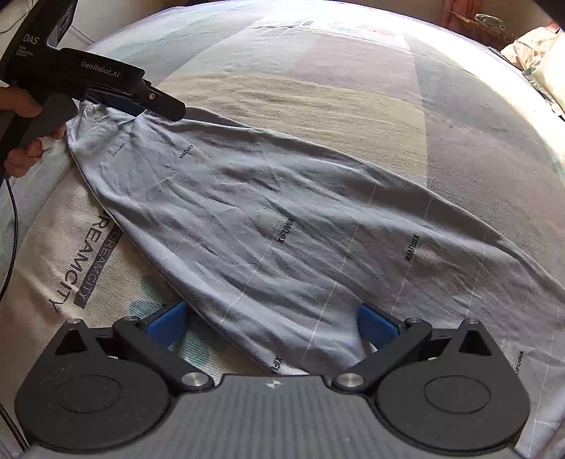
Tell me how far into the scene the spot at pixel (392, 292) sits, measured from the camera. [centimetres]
Maybe 14.4 cm.
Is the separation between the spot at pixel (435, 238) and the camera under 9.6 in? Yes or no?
Yes
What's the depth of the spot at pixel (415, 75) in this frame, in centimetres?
Estimated at 28.7 cm.
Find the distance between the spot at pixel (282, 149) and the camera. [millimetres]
Estimated at 208 mm.
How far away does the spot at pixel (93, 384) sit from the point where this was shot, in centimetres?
4.5 cm.
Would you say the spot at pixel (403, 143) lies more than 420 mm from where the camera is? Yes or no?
No
